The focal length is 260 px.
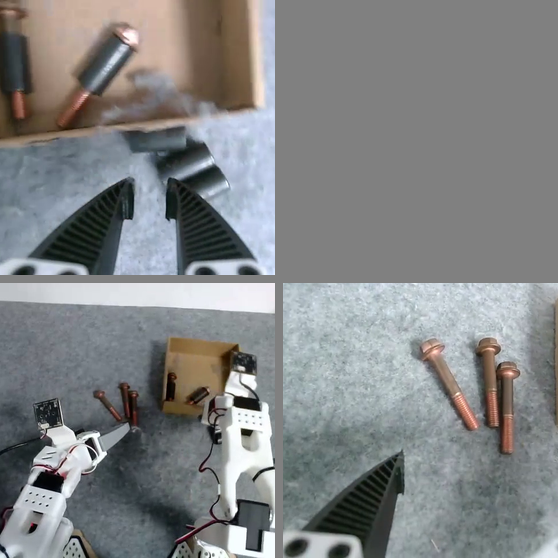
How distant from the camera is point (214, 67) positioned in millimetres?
172

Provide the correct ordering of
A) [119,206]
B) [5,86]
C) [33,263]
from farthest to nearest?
[5,86]
[119,206]
[33,263]

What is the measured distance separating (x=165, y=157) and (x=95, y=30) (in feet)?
0.33

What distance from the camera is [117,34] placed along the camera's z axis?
6.56 inches

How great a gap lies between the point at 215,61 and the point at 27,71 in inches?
4.83

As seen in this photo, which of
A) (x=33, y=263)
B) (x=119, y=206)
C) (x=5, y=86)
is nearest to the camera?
(x=33, y=263)

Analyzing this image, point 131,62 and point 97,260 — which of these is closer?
point 97,260

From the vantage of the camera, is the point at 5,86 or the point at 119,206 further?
the point at 5,86

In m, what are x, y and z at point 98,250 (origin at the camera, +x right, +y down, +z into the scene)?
(-0.013, 0.036, 0.085)

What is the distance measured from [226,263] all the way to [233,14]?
12.8cm

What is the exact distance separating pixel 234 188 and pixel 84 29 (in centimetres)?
15.0

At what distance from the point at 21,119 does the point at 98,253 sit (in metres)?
0.13

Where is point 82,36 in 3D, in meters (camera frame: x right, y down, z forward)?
(-0.038, -0.070, 0.182)

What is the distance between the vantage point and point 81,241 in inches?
3.45

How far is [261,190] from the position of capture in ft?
0.56

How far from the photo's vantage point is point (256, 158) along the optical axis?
0.17 meters

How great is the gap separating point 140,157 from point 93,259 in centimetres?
10.1

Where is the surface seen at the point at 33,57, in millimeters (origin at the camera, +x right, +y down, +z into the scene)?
(-72, -55, 184)

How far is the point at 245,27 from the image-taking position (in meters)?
0.12

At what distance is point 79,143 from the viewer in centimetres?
18.4

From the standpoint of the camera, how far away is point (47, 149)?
7.34 inches

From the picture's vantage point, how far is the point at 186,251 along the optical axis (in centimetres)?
8.2

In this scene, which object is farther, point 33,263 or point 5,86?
point 5,86
